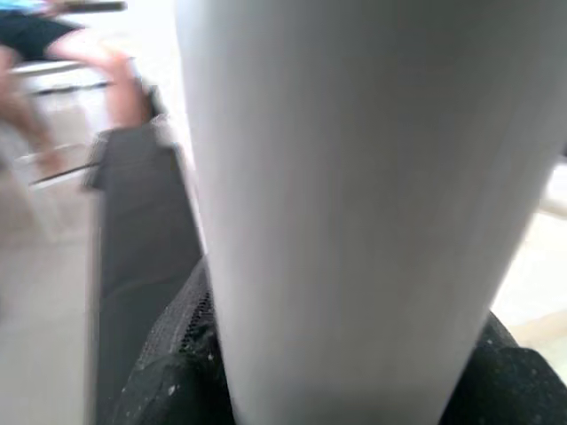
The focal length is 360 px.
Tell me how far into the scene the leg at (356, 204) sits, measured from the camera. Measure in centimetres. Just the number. 4.6
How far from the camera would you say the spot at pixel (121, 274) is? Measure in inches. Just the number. 12.8
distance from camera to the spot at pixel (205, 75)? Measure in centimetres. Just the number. 4.5
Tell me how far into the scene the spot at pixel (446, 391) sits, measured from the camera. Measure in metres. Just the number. 0.063
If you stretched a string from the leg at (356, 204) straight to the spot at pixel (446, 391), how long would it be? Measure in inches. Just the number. 1.6
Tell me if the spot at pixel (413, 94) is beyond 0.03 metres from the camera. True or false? true
